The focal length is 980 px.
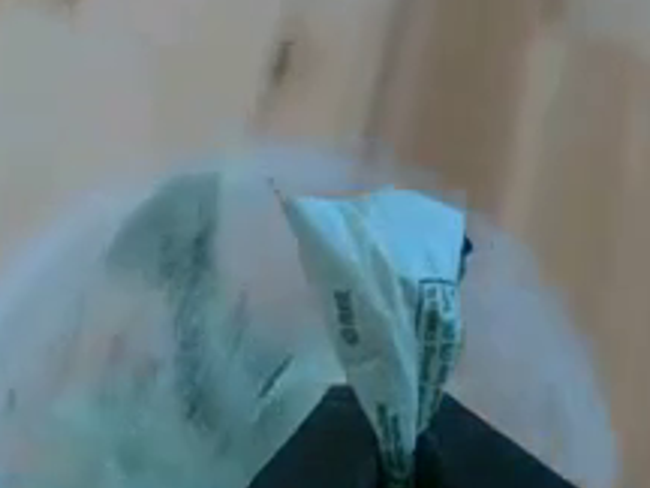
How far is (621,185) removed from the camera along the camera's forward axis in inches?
9.15

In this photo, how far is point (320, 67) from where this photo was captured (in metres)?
0.24

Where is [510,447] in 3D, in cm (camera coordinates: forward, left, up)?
(8.8, -1.7, -1.8)

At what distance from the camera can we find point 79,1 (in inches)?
9.39

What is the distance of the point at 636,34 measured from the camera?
0.25 meters

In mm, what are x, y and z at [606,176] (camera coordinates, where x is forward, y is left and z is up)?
(233, -66, 16)

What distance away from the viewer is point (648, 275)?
0.22 meters

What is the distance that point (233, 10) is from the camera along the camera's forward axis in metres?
0.24

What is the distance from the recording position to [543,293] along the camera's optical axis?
22.0 cm

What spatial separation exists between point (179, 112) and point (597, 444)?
12.0 cm

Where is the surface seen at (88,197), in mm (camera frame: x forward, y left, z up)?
(218, 53, 10)

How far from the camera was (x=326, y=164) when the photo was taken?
0.747 ft

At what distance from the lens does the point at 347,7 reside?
245mm
